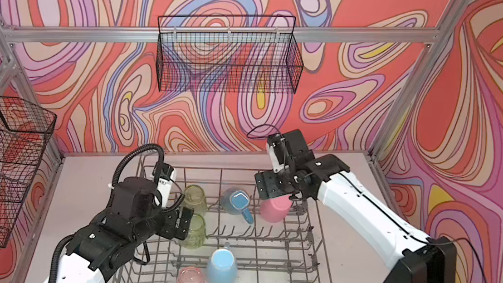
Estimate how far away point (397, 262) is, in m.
0.473
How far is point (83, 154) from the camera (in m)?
1.271
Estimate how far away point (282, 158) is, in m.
0.694
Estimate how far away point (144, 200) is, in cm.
54.9
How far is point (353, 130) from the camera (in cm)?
123.2
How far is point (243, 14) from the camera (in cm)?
91.9
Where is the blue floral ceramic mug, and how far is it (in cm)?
(234, 201), 89.8 cm
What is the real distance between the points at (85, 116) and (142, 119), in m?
0.196
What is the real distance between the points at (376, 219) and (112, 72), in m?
0.858
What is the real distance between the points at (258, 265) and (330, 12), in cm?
72.5
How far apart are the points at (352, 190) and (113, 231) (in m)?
0.409
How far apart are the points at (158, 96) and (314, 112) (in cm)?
53.9
